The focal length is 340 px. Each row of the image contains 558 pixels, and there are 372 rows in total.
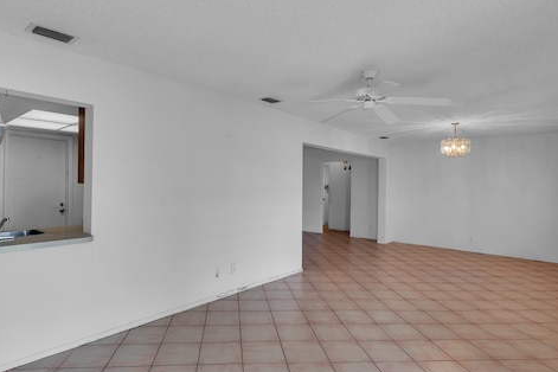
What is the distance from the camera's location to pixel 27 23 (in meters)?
2.20

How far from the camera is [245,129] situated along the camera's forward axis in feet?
14.3

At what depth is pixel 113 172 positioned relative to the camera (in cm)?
297

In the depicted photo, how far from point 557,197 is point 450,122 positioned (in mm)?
2824

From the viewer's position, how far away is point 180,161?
3.56m

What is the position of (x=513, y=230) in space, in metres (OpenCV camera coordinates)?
(4.55, 0.87, 7.12)

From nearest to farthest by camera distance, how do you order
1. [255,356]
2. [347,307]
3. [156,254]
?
[255,356], [156,254], [347,307]

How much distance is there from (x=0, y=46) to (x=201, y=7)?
1569mm

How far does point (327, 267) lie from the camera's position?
5865 millimetres

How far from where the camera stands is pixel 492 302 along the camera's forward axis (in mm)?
4342

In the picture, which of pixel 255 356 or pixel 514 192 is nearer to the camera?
pixel 255 356

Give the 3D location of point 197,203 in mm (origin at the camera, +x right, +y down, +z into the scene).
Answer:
(-918, 190, 3735)

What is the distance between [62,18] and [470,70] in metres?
3.34

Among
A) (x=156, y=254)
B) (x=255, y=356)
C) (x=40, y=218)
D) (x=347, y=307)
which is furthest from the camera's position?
(x=40, y=218)

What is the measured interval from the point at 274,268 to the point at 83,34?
3.65 m

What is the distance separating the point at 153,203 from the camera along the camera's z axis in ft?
10.8

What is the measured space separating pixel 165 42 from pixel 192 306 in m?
2.68

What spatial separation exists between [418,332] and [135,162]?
3.11 m

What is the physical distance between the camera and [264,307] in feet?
12.6

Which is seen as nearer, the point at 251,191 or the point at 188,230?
the point at 188,230

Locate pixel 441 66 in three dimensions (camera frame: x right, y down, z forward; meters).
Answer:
(1.41, -1.05, 3.14)

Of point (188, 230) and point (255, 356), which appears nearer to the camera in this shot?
point (255, 356)

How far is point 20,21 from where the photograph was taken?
7.17ft
